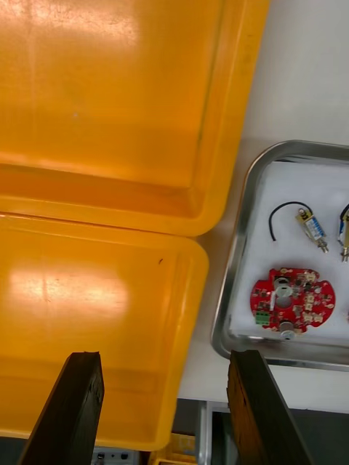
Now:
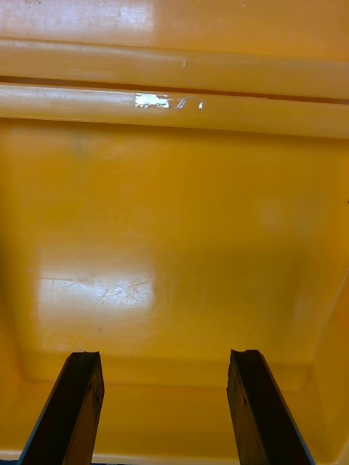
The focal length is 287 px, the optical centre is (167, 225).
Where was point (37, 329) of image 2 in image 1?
out of view
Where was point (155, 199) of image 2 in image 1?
[25, 251]
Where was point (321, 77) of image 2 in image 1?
[72, 211]
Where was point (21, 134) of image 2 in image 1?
out of view
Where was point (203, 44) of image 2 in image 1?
[44, 162]
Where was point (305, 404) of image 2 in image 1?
[151, 401]
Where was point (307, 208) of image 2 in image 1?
[130, 265]
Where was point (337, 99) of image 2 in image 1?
[84, 222]
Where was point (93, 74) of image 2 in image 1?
out of view
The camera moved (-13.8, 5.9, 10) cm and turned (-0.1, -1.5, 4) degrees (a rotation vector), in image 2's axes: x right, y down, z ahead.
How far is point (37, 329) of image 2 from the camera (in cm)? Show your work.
Match in image 1: out of view, so can't triangulate
Estimated depth ≈ 27.2 cm
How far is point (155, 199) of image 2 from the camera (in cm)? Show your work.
Match in image 1: (25, 251)
Lens distortion: small
Without the rotation = (25, 251) rotated by (0.1, 1.5, -4) degrees = (36, 260)
Parallax in x = 36 - 155 = -119 px
Pixels from centre = 36 - 167 = -131 px
Depth = (focal length · move right - pixels from centre · move ahead) / parallax = (287 · (-13.8) - (-131) · 10) / (-119) = (-3960.6 - (-1310)) / (-119) = -2650.6 / (-119) = 22.3 cm
